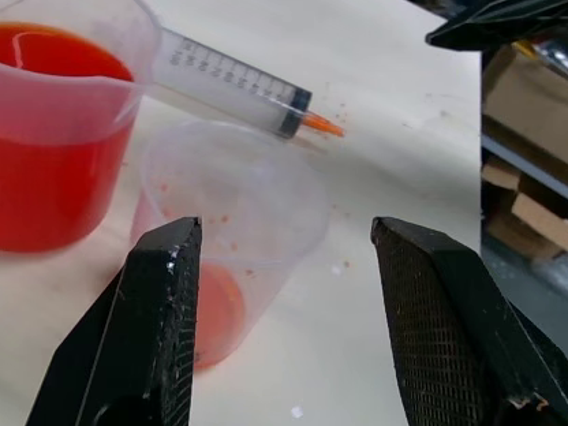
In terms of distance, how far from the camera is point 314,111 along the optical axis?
462 mm

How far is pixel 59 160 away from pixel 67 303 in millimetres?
76

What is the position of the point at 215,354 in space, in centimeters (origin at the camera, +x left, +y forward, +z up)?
(3.2, 25.2, -6.6)

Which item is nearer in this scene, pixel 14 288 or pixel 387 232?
pixel 387 232

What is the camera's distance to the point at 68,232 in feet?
0.859

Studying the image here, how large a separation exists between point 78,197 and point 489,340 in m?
0.217

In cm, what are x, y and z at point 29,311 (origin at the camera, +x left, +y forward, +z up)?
(11.9, 24.5, -4.6)

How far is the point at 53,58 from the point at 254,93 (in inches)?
6.44

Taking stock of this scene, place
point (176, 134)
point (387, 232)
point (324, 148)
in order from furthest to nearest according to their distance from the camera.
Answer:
point (324, 148) → point (176, 134) → point (387, 232)

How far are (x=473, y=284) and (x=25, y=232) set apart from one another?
0.224 meters

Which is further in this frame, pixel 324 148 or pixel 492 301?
pixel 324 148

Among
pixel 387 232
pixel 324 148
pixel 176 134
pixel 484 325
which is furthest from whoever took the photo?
pixel 324 148

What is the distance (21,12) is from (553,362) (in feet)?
0.854

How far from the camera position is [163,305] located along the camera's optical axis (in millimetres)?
68

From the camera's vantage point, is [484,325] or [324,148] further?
[324,148]

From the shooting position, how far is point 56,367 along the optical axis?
6.5cm

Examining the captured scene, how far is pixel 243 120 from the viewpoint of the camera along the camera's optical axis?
40.1 cm

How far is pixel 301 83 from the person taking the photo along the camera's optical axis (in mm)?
484

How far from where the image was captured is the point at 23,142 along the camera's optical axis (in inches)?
8.10

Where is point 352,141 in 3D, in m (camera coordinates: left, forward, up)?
(-0.057, 0.454, 0.060)

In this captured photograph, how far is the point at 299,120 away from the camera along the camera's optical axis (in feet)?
1.295

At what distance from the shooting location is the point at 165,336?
6.6 cm

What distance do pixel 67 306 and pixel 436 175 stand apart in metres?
0.326
